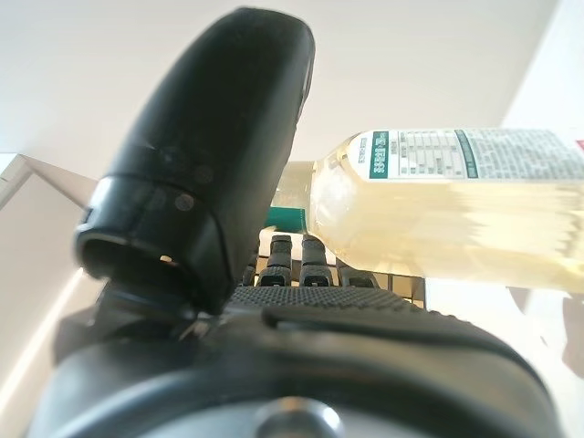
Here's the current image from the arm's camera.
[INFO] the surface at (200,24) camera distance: 24.7 centimeters
